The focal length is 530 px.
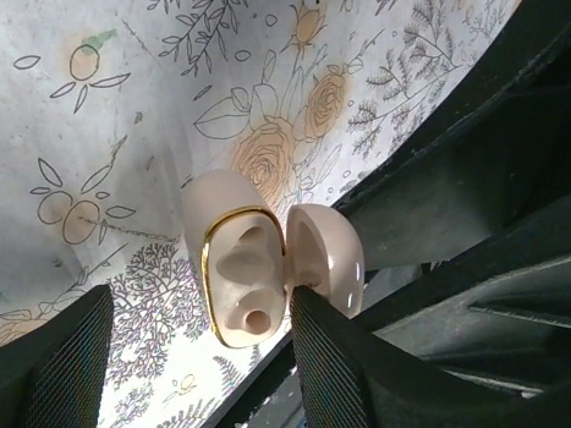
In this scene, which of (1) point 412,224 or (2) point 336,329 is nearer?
(2) point 336,329

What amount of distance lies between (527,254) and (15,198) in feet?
0.38

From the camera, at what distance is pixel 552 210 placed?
0.12 metres

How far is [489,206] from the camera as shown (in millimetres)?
166

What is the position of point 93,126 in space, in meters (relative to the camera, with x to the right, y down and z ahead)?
(-0.048, -0.022, 0.127)

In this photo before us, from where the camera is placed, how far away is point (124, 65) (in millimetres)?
128

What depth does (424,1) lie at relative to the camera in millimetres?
249

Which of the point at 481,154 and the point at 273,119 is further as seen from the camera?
the point at 273,119

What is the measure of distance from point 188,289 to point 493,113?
11.1cm

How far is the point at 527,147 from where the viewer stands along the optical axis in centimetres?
15.5

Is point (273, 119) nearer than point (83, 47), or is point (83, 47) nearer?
point (83, 47)

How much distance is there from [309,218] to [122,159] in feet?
0.17

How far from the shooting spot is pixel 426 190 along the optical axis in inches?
6.05

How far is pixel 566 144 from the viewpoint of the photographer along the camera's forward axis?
0.16 m

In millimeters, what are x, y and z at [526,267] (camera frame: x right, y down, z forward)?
(50, 11, 119)

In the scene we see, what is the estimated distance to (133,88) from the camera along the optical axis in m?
0.13

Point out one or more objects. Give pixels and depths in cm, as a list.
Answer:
- charging case [247, 274]: 14.8 cm

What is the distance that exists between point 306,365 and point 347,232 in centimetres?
3.7
